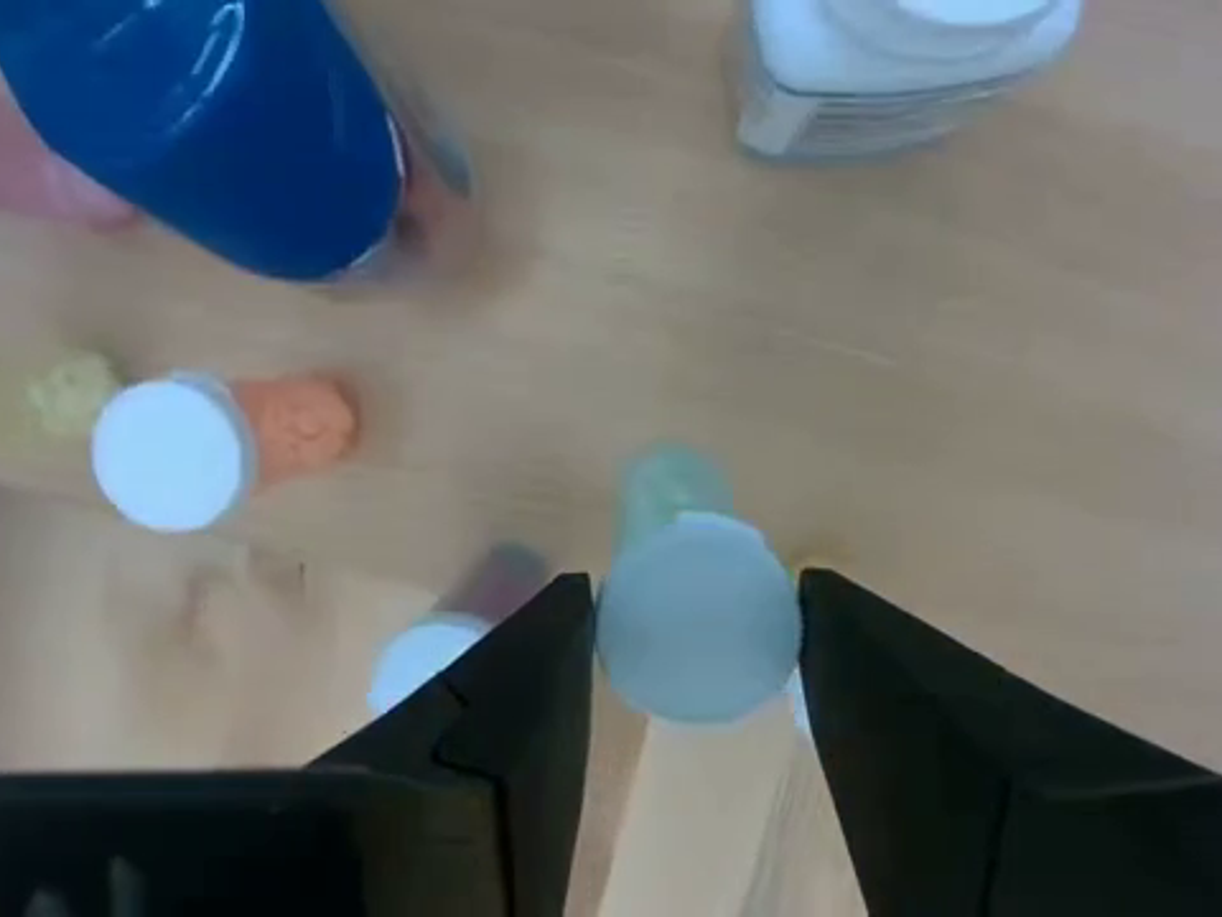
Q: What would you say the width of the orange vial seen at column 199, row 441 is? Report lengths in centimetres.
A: ~2.2 cm
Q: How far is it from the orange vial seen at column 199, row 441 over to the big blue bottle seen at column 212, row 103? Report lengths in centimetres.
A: ~5.9 cm
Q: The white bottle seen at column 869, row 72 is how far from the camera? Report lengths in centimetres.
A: ~12.3 cm
